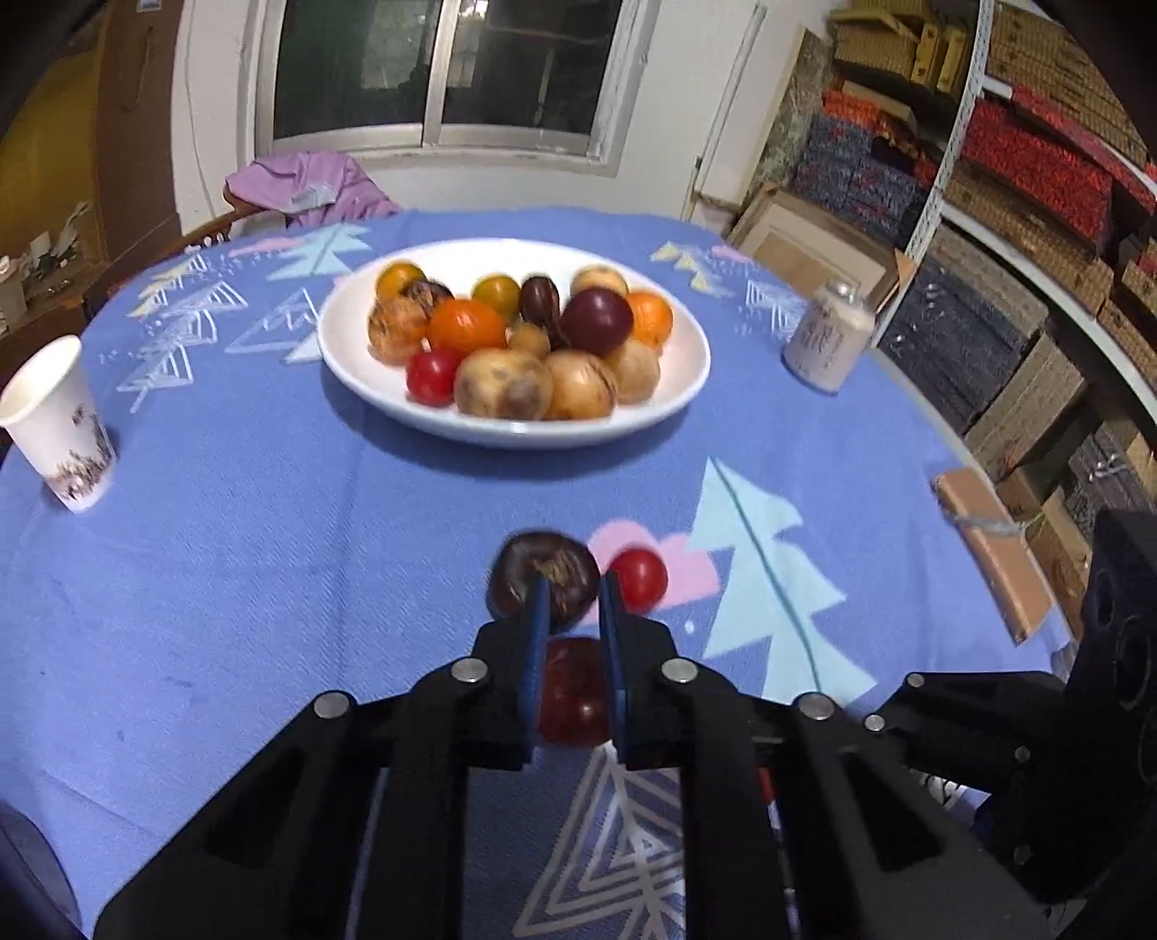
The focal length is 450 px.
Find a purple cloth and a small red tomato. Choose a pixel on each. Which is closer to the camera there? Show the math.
Purple cloth: pixel (307, 187), depth ≈ 70.7 cm
Small red tomato: pixel (641, 569), depth ≈ 16.8 cm
Comparison: 16.8 < 70.7
Answer: small red tomato
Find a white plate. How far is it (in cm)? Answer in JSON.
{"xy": [463, 262], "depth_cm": 33.5}
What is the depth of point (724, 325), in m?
0.396
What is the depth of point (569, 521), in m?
0.210
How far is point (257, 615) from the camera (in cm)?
14.4
